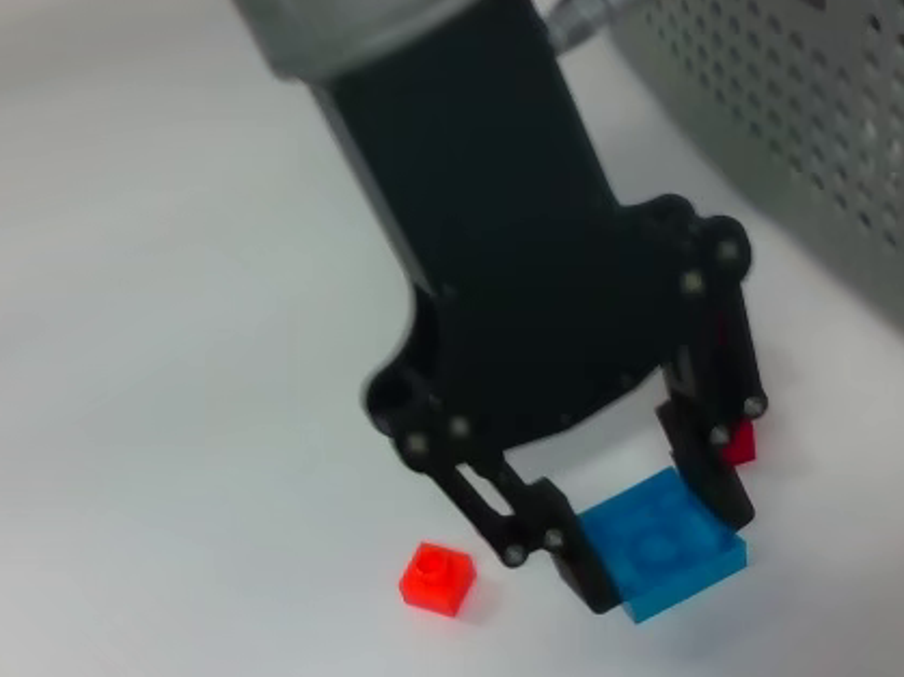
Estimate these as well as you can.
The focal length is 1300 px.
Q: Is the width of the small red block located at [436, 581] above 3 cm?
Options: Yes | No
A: No
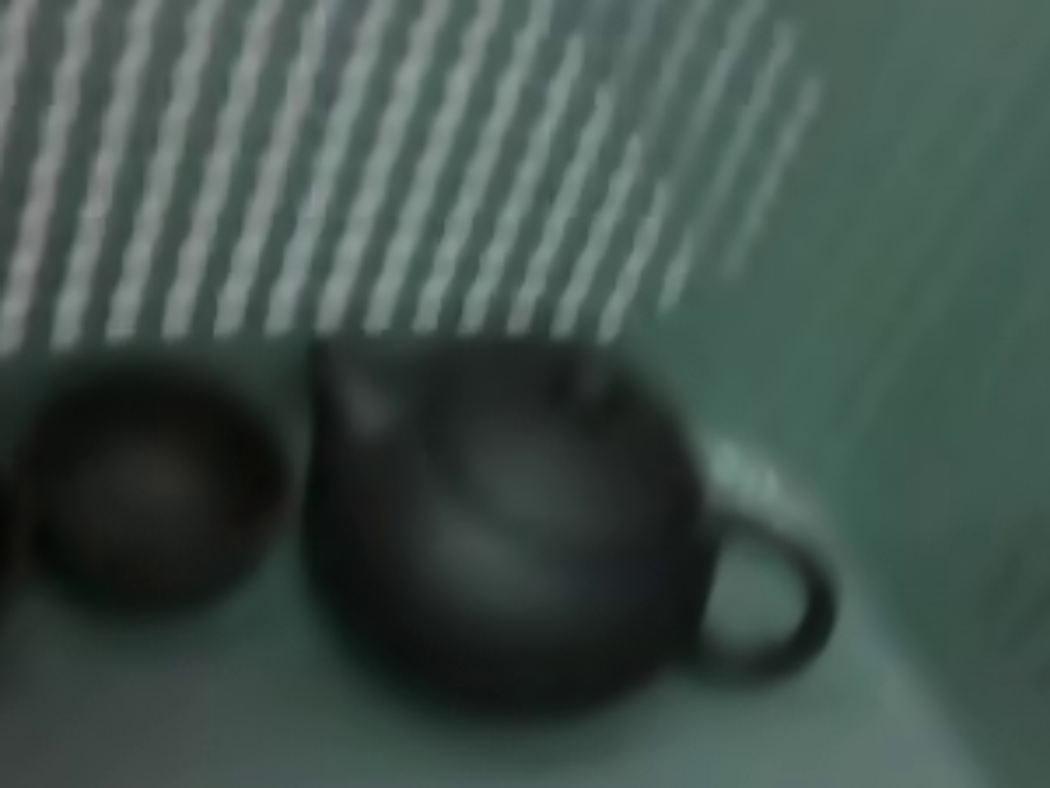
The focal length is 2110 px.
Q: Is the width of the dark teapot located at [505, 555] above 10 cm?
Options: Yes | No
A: No
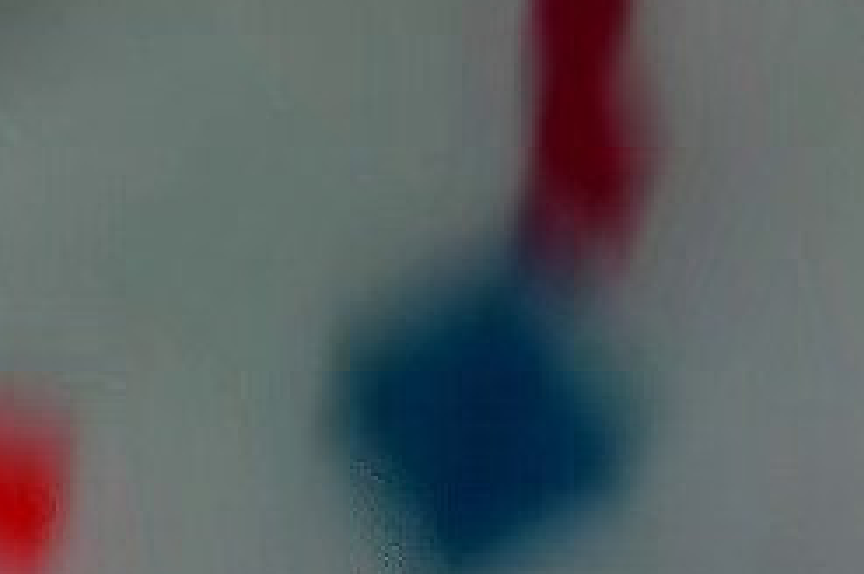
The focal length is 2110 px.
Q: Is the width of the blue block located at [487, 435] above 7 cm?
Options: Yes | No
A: No
